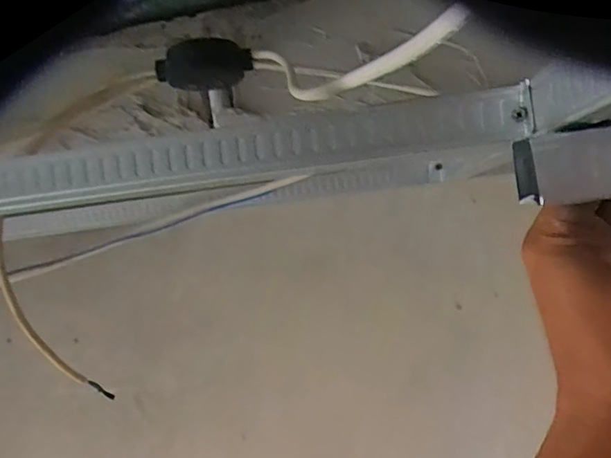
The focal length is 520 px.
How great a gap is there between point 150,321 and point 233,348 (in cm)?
11.2

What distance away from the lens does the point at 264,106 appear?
65.6cm

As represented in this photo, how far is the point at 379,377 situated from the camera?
0.673 metres

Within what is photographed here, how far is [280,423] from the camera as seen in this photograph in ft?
2.269

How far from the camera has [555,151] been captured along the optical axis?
0.746 ft

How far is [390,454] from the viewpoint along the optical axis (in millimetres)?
667

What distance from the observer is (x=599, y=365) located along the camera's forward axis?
8.00 inches

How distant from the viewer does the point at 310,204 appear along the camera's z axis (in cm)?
64.0

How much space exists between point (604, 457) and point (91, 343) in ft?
2.092

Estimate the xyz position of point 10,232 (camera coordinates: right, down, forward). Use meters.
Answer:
(-0.346, 0.004, 0.611)

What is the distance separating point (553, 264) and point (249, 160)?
0.161 metres

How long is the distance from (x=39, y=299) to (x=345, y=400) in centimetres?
41.5

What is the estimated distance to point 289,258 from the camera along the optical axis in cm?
66.7

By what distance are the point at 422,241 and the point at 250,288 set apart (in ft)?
0.745

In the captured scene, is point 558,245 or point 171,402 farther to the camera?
point 171,402

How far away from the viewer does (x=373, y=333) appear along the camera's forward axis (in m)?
0.661

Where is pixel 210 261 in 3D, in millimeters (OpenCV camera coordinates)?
(-122, 42, 671)

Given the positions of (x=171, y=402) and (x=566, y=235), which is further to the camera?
(x=171, y=402)

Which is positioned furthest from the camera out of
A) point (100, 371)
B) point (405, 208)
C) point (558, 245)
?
point (100, 371)

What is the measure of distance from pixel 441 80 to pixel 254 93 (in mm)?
226

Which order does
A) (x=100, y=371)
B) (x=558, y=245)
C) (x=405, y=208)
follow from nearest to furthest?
(x=558, y=245) < (x=405, y=208) < (x=100, y=371)

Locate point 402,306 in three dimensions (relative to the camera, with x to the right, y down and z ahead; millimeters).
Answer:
(119, 96, 641)
